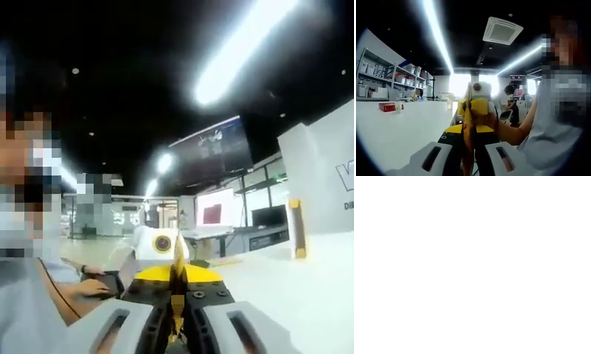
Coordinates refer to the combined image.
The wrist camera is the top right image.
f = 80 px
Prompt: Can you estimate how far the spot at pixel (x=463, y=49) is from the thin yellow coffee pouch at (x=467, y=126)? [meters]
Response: My estimate is 3.244 m.

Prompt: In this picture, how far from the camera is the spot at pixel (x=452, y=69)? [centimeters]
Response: Depth: 476.7 cm.

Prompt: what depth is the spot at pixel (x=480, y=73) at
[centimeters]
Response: The depth is 539.7 cm.

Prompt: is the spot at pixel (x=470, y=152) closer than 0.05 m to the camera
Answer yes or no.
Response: no

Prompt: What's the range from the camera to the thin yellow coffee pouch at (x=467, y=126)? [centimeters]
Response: 8.9 cm.

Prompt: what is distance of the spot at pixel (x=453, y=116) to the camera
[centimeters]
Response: 56.7 cm from the camera.

